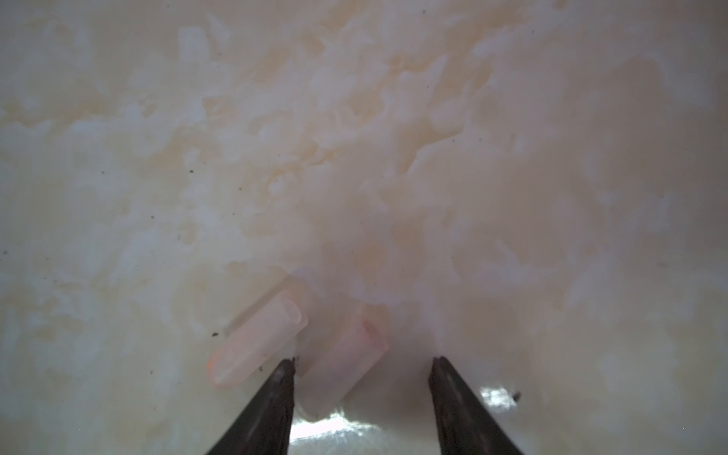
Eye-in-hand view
[INFO] pixel 297,243 z distance from camera: 4.0 inches
[INFO] pixel 297,243 ↔ pixel 614,91 distance: 5.0 inches
[INFO] depth reading for pixel 342,367: 3.9 inches
[INFO] pixel 170,68 distance from pixel 342,367: 5.3 inches
[INFO] pixel 614,91 distance from viewpoint: 3.6 inches
[INFO] pixel 540,435 ↔ pixel 373,212 distance: 3.9 inches
